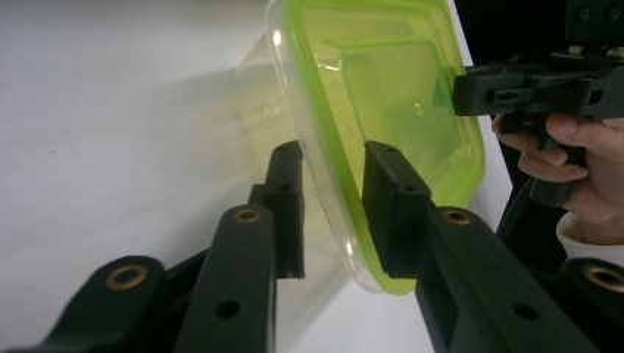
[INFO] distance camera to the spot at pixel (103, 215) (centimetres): 9
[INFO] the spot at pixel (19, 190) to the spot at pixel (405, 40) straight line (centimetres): 17
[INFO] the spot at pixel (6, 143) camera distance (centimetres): 8
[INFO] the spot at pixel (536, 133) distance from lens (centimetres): 23
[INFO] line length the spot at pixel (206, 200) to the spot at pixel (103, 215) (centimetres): 3
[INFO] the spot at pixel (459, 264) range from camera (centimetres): 6
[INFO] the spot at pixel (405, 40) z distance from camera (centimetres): 17
